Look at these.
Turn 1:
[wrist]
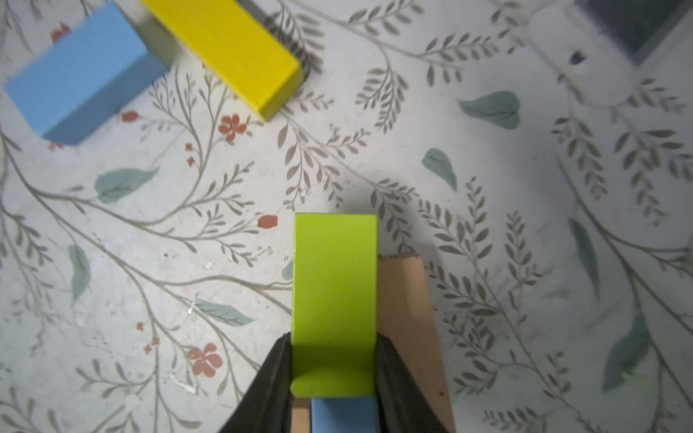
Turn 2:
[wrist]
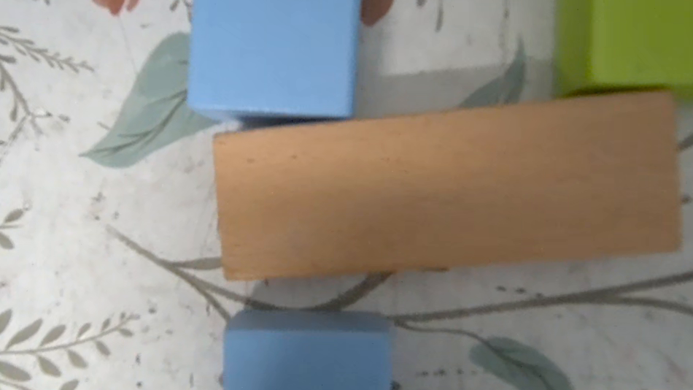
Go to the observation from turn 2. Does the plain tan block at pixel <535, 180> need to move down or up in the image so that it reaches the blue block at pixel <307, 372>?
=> Down.
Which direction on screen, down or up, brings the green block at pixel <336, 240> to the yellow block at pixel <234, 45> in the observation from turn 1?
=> Up.
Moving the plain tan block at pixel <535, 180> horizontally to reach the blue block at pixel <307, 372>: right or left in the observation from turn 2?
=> Left.
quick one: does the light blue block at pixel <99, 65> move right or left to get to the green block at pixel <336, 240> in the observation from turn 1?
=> Right.
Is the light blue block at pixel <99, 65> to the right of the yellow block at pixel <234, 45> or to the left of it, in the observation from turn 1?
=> Left.
